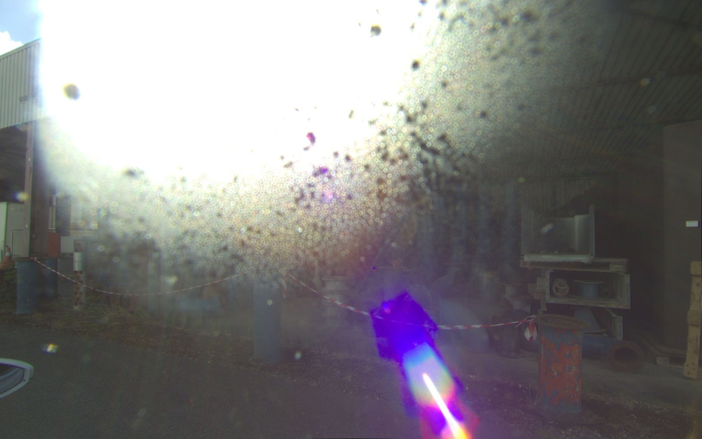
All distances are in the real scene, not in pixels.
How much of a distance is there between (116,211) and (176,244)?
224 inches

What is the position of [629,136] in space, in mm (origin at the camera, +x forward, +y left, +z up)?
(11442, -8871, 2745)

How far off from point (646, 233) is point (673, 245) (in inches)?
43.6

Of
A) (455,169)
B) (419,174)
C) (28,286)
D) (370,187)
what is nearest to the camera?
(28,286)

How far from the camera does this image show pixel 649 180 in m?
5.14

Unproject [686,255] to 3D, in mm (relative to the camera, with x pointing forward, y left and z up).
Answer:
(4067, -3794, -321)

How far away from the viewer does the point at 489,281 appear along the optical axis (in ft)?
20.7

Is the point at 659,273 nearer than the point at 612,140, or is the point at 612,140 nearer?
the point at 659,273

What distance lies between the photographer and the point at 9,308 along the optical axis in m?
6.79

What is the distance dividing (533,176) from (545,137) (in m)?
4.98

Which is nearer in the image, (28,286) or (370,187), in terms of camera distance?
(28,286)

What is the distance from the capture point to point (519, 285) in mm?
6337

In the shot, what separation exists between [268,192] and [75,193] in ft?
41.2

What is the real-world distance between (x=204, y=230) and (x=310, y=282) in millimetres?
2553

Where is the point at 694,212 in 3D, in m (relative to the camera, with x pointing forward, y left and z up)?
(4.00, -3.83, 0.15)

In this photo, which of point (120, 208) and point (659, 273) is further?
point (120, 208)

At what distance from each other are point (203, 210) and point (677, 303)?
738 centimetres

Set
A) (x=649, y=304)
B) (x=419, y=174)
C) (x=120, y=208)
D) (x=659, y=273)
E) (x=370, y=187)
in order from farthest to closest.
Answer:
(x=370, y=187) → (x=419, y=174) → (x=120, y=208) → (x=649, y=304) → (x=659, y=273)

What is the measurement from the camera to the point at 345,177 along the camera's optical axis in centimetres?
1860

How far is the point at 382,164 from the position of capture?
1596 cm

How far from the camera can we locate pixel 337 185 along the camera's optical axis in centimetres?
2025

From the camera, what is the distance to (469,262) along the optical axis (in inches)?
292

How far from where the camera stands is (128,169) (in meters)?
19.3
